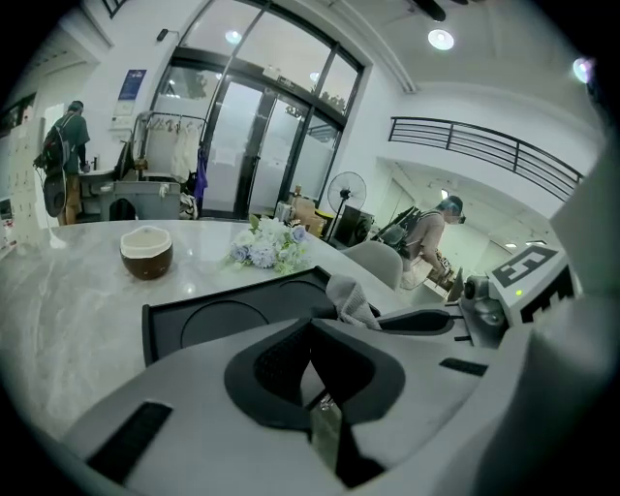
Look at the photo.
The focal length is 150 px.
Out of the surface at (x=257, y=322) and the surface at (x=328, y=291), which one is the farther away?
the surface at (x=328, y=291)
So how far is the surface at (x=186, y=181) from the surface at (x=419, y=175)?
5.00 m
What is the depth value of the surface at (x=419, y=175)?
3.15 m
